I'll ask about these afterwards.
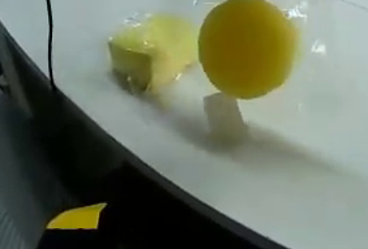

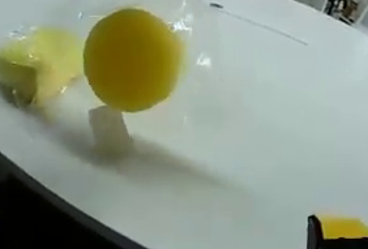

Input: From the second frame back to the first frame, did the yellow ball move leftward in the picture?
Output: No.
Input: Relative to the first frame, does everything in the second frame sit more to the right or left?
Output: Left.
